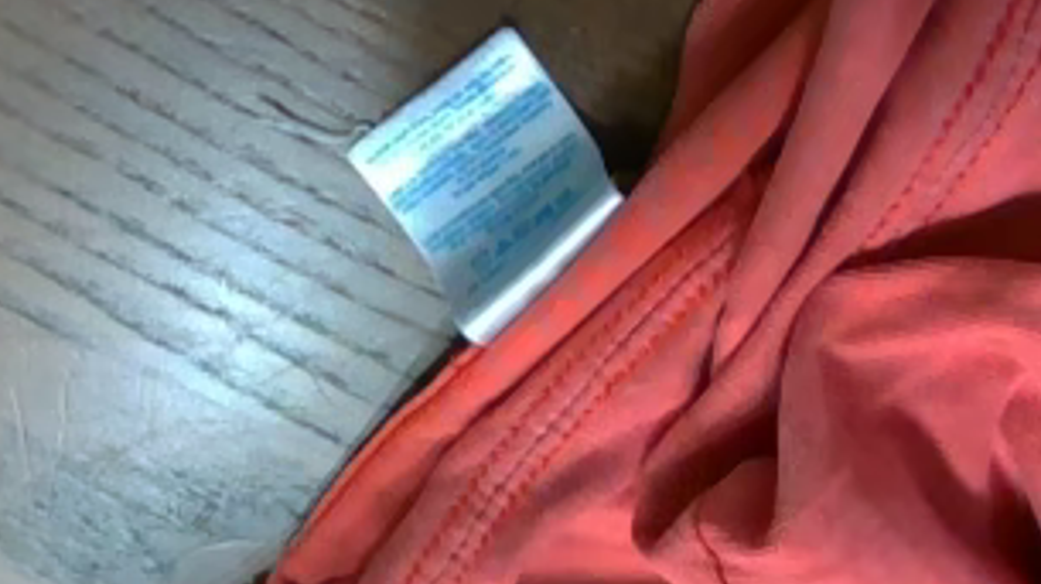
The pale garment label measures 31 millimetres across.
The estimated depth of the pale garment label from the camera is 172 millimetres.
